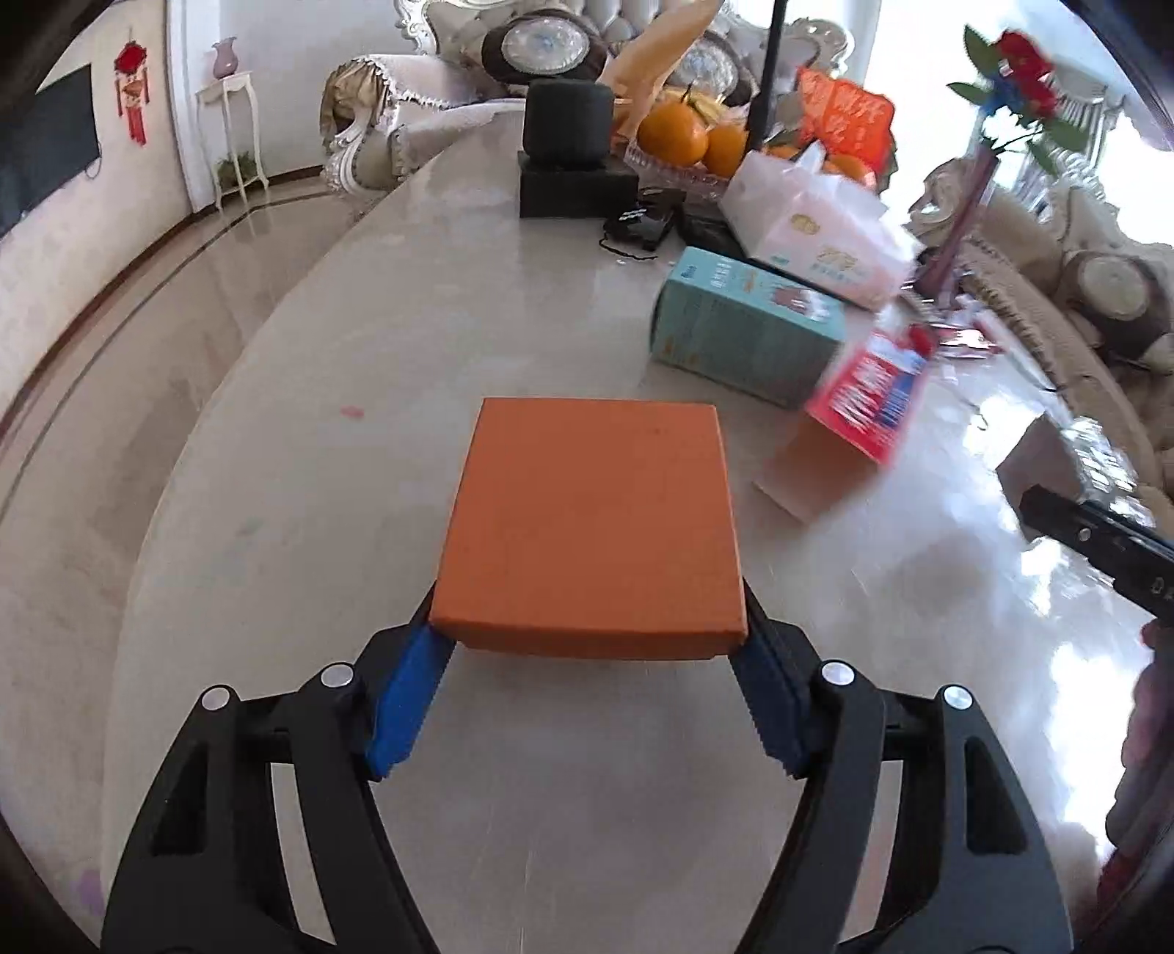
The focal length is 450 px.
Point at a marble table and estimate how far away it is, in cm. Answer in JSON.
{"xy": [294, 456], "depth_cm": 16.1}
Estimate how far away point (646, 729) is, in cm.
11.4
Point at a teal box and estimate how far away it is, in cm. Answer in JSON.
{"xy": [745, 323], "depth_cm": 17.7}
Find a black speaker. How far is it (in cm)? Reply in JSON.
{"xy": [569, 147], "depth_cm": 29.0}
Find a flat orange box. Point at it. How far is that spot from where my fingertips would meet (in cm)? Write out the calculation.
Where the fingertips would meet: at (585, 594), depth ≈ 13.1 cm
Flat orange box: at (591, 522), depth ≈ 10.1 cm
Ahead = object depth − fingertip depth = 10.1 − 13.1 = -3.0 cm
Right of the fingertips ≈ 0.2 cm
Down from the fingertips ≈ -2.4 cm
Distance = √(ahead² + right² + down²) = √((-3.0)² + 0.2² + (-2.4)²) = 3.8 cm
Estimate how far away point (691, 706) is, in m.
0.118
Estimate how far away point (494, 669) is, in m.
0.122
